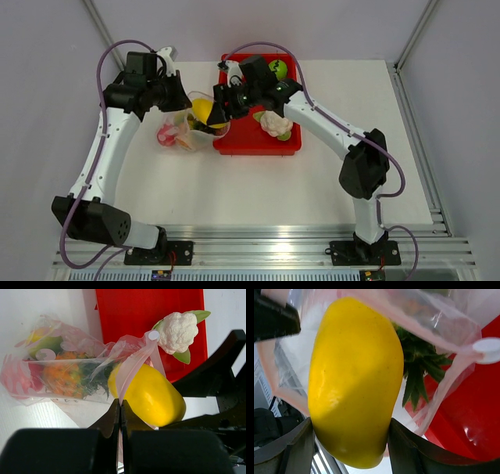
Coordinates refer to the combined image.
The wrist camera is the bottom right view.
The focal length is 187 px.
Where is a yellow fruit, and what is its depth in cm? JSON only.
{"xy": [354, 379], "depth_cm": 10.7}
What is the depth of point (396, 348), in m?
0.115
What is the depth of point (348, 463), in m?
0.127
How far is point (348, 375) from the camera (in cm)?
10.7
